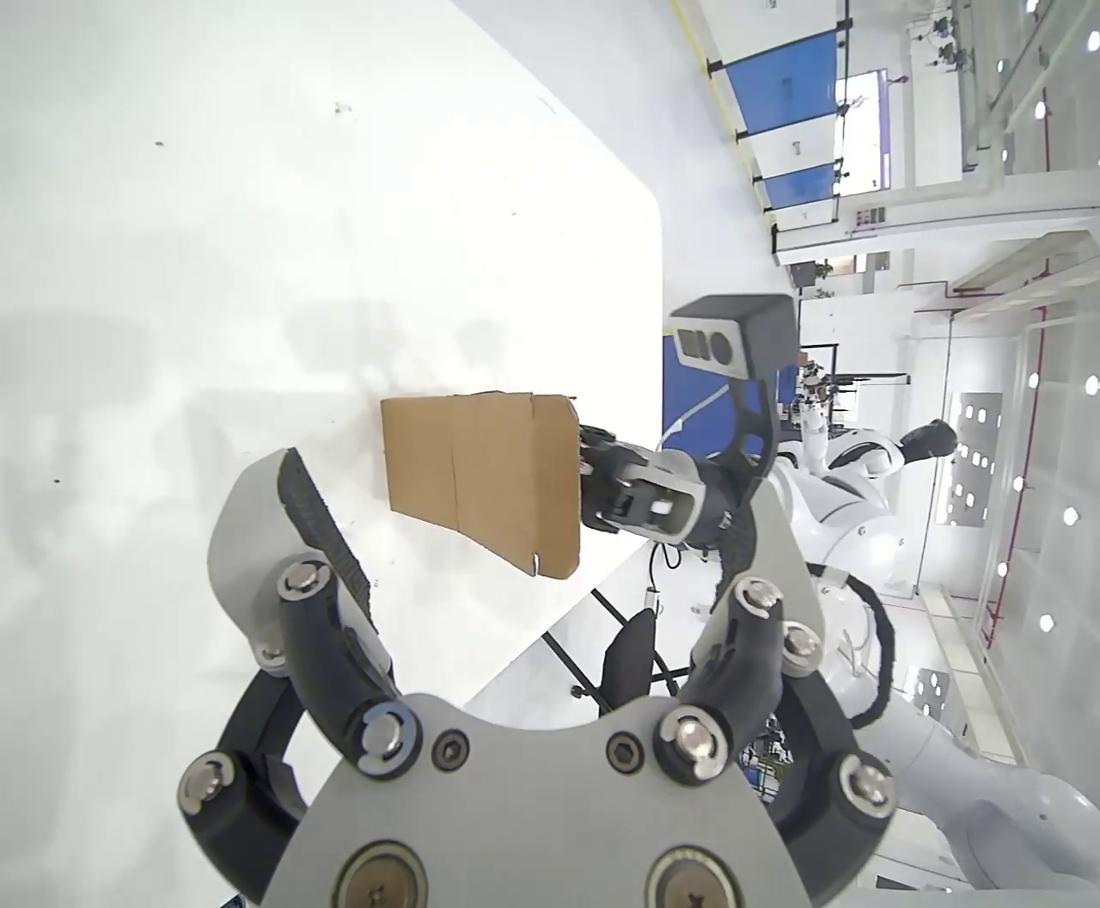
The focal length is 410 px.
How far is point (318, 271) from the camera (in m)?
0.238
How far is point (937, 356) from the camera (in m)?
5.072
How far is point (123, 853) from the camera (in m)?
0.171
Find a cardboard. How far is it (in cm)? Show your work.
Location: (491, 468)
Opposite edges: (480, 394), (480, 543)
Apparent size = 543 - 394 = 149 px
Physical size: about 7.6 cm
Depth = focal length * physical size / apparent size = 410 * 7.6 / 149 = 20.9 cm
